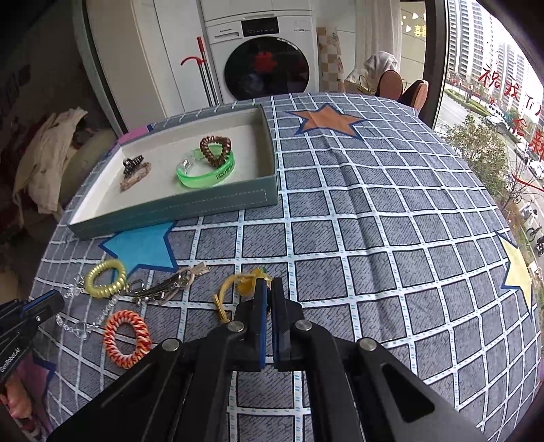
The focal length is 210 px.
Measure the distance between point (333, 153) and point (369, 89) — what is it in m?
0.788

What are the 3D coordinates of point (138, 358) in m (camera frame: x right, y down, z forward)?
(-0.097, 0.095, 0.115)

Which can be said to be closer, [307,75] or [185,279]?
[185,279]

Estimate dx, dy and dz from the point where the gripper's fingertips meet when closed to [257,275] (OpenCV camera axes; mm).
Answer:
(-7, -3, 29)

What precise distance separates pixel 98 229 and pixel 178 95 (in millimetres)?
1228

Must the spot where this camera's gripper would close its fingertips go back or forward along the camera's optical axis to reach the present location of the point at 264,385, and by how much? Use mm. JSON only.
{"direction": "back", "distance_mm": 20}

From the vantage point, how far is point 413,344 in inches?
4.20

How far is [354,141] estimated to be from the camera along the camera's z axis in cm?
26.2

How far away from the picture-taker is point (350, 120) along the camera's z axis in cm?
30.7

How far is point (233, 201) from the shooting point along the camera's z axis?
19.2cm

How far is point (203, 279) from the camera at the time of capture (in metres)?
0.164

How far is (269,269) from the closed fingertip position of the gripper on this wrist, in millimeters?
34

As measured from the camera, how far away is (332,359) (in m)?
0.058

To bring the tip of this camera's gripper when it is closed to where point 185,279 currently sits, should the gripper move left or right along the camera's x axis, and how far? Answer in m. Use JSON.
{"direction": "left", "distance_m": 0.065}

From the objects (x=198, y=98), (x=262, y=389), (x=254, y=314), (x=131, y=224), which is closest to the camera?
(x=254, y=314)

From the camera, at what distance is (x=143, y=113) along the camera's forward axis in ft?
2.683

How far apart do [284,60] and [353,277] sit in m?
1.237

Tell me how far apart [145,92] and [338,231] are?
43.32 inches

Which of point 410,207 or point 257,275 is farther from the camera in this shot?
point 410,207

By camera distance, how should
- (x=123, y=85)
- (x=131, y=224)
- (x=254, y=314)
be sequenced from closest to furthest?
(x=254, y=314) < (x=131, y=224) < (x=123, y=85)

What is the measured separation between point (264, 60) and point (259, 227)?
1175 millimetres

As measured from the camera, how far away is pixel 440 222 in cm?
16.3

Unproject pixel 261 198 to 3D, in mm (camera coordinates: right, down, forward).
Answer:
(-4, -31, 192)

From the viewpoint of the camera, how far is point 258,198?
19.1 cm

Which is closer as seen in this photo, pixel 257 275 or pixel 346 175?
pixel 257 275

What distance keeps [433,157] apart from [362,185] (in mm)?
172

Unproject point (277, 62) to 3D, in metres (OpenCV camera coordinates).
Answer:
(0.064, -0.954, 0.885)
